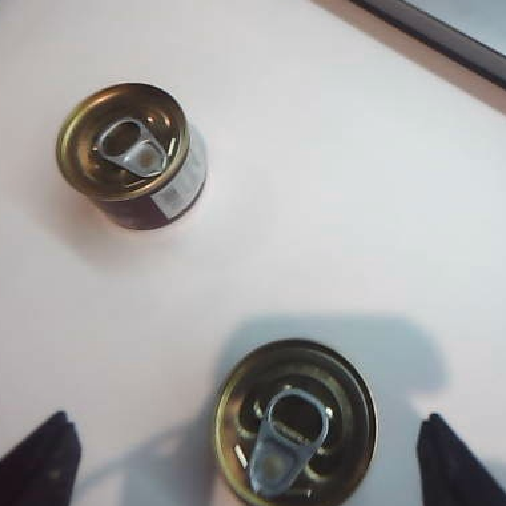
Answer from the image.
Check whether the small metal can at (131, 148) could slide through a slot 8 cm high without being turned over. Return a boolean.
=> True
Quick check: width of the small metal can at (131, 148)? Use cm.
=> 6.3 cm.
